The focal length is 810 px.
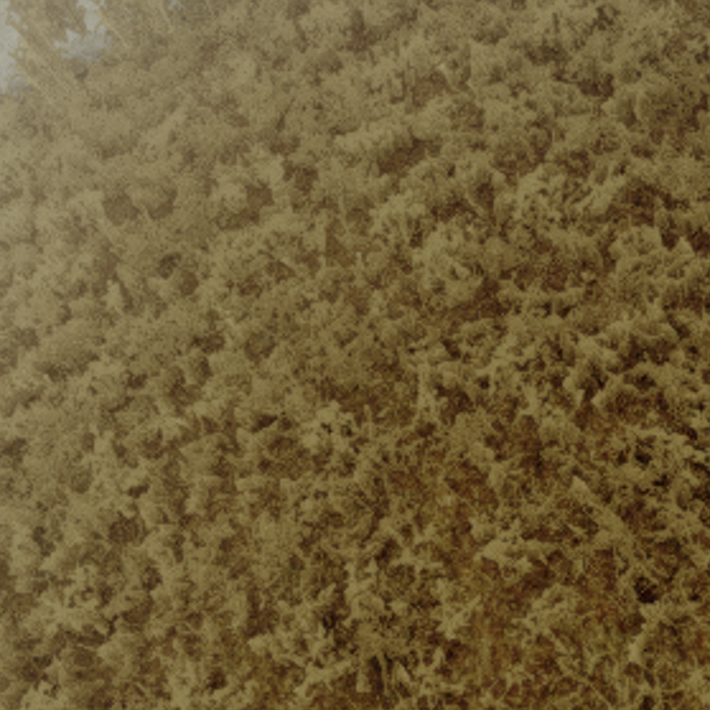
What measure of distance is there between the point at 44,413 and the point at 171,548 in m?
1.83

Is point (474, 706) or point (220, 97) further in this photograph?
point (220, 97)

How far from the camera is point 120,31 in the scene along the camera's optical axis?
10.8m

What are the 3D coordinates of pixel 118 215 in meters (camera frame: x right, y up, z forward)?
(-3.03, 1.80, 9.99)

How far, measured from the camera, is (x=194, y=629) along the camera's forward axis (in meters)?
7.45

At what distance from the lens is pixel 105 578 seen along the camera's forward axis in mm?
8007

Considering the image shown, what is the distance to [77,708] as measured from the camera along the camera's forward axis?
290 inches

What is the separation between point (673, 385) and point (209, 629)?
4.28 metres

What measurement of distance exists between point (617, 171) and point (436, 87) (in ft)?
7.82

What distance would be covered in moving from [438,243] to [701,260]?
2.24 meters

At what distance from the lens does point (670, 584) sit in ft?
22.5

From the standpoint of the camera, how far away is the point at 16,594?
8186mm

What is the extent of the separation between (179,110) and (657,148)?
5.64m

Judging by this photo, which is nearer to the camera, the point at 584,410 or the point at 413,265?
the point at 584,410

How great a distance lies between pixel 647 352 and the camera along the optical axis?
7.59 metres

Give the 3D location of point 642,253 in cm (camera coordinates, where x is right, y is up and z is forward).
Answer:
(264, 103, 796)

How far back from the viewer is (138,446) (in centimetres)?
851

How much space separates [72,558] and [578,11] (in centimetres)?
776

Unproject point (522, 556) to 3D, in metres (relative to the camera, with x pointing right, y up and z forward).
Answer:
(1.27, -1.48, 7.14)

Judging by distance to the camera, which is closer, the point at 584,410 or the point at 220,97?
the point at 584,410

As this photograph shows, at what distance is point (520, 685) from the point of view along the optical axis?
6.81 metres

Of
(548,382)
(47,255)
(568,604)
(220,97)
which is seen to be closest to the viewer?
(568,604)

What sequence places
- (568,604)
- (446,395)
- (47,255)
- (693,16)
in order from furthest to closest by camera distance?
(47,255), (693,16), (446,395), (568,604)
